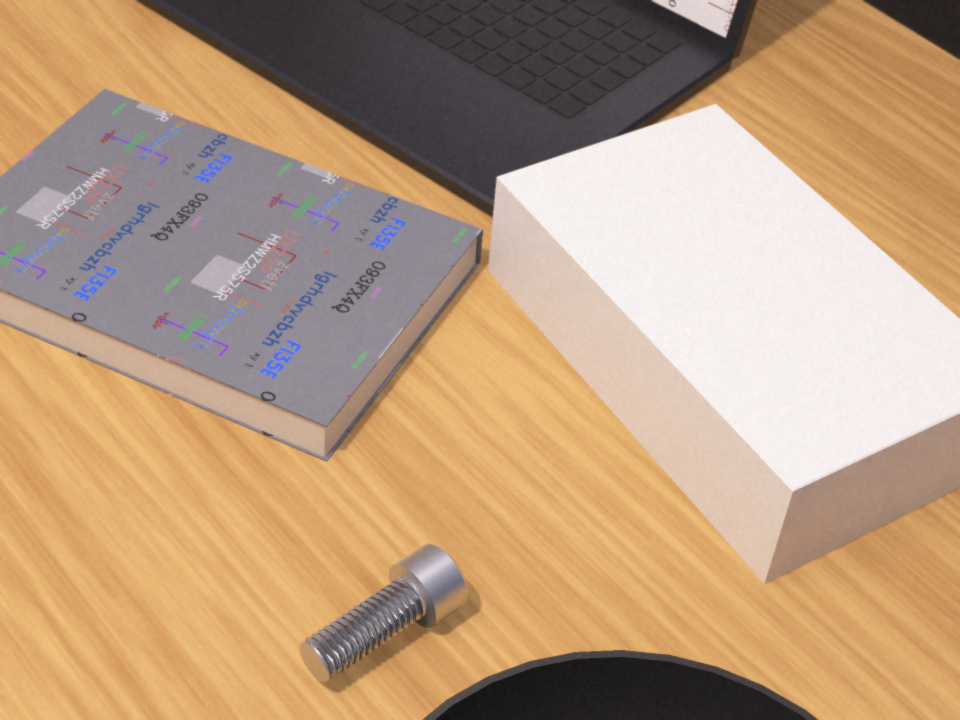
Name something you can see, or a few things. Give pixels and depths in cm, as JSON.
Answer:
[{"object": "book", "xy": [222, 269], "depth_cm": 81.0}]

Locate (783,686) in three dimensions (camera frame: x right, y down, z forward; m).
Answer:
(0.128, 0.138, 0.685)

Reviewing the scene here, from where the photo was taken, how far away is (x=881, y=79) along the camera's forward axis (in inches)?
39.79

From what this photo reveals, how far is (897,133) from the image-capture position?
0.971m

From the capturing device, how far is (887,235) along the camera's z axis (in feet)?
2.960

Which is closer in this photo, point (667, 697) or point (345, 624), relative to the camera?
point (667, 697)

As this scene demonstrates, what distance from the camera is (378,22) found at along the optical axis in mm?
997

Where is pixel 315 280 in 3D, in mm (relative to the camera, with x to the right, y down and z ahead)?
(-82, -40, 808)

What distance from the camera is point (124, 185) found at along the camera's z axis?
0.851 metres

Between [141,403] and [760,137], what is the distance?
405 mm

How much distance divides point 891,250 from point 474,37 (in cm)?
28.5

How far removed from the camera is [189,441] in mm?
760

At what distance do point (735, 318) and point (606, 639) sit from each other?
6.38 inches

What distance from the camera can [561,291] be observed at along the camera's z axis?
0.795 metres

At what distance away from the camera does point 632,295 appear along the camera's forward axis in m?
0.756

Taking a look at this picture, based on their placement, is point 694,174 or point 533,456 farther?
point 694,174

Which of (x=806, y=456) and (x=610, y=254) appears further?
(x=610, y=254)

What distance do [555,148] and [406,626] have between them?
1.117 ft
